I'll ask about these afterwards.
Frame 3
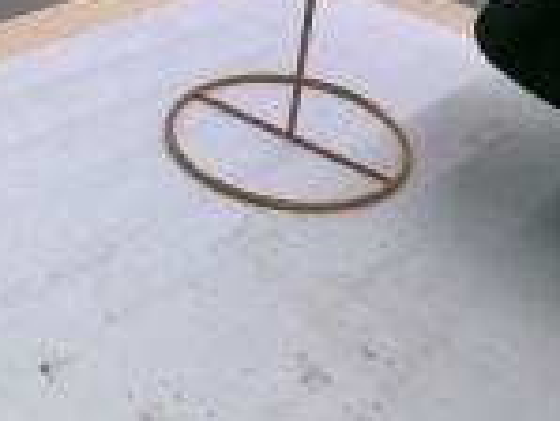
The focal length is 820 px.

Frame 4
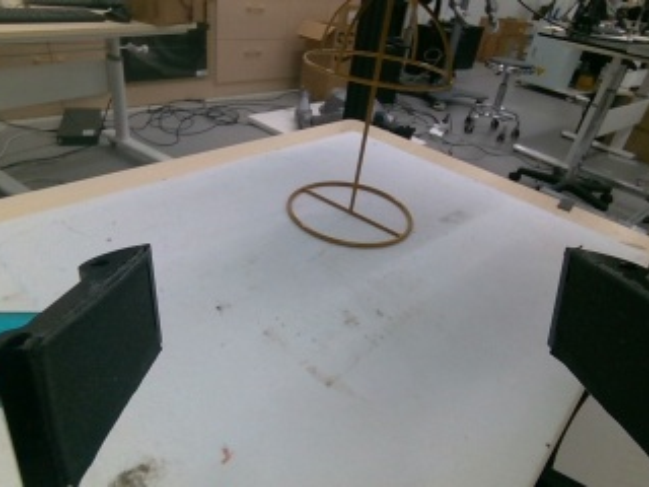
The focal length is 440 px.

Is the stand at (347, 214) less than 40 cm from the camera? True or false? False.
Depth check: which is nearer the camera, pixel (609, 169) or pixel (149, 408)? pixel (149, 408)
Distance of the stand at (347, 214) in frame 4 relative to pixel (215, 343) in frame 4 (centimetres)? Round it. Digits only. 27
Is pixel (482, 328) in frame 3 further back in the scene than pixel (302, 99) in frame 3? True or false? False.
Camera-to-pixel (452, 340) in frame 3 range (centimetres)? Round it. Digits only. 41
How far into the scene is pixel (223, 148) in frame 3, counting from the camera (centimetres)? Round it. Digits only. 51
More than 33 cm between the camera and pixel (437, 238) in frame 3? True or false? True.
